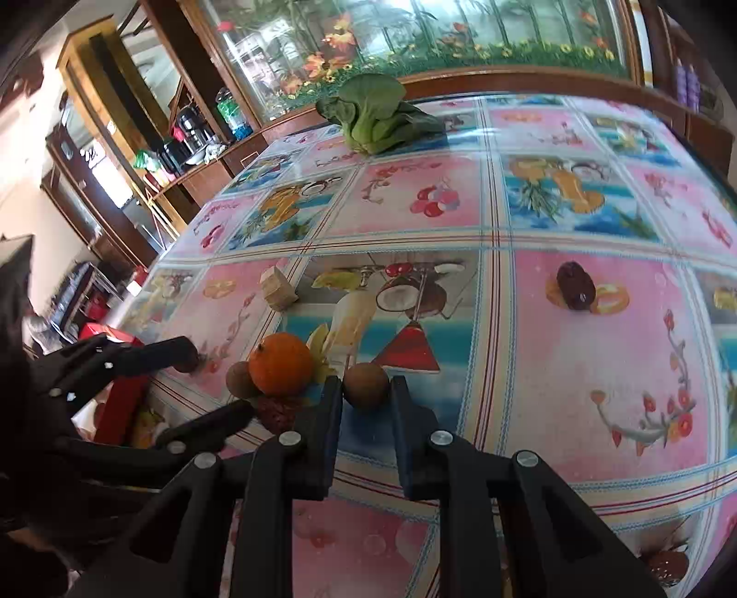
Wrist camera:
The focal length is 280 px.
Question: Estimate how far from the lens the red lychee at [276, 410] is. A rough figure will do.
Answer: Approximately 13 cm.

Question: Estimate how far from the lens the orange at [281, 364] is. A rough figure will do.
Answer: Approximately 13 cm.

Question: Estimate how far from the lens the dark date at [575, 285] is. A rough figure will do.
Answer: Approximately 11 cm.

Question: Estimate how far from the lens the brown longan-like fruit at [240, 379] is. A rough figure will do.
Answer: Approximately 14 cm.

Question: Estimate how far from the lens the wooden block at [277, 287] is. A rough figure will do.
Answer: Approximately 17 cm.

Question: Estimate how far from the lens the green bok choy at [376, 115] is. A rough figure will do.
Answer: Approximately 26 cm.

